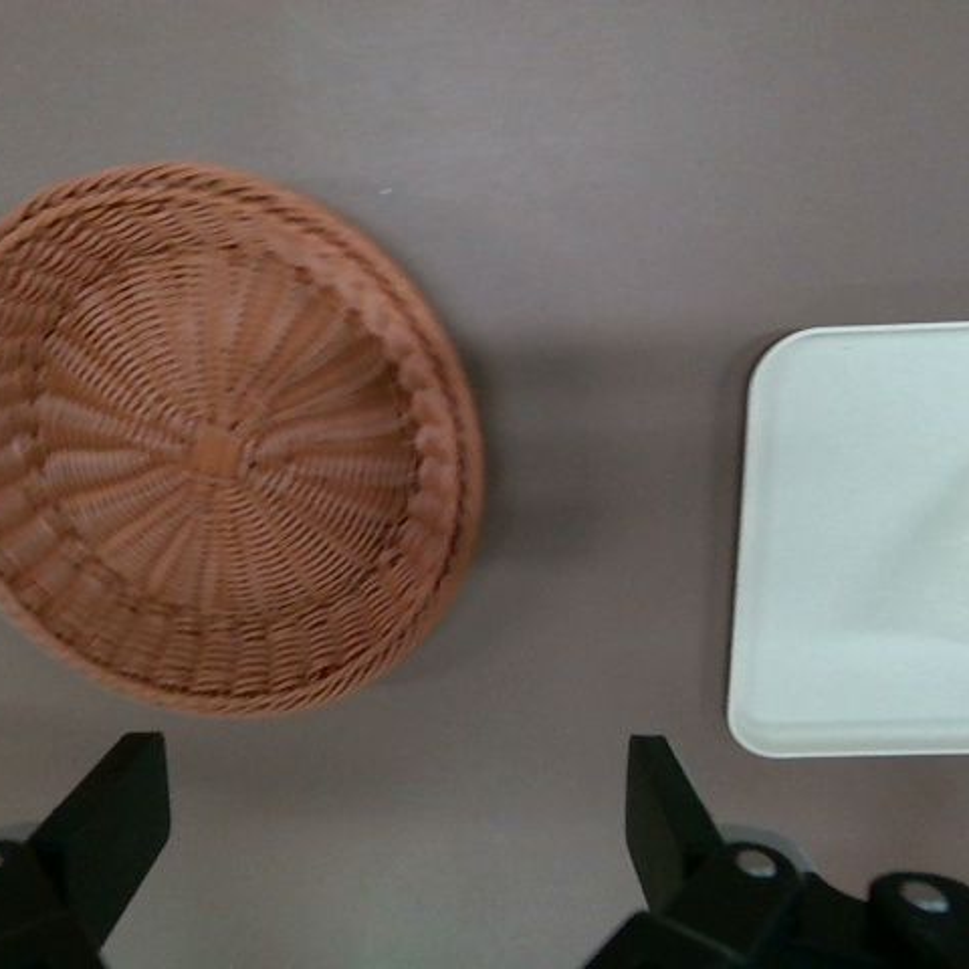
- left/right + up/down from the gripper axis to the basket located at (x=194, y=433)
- left by 5.3 in, then up by 1.6 in
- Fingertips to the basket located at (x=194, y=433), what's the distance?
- 12.4 in
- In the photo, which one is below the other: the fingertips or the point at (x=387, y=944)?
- the point at (x=387, y=944)
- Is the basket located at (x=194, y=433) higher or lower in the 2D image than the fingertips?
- higher
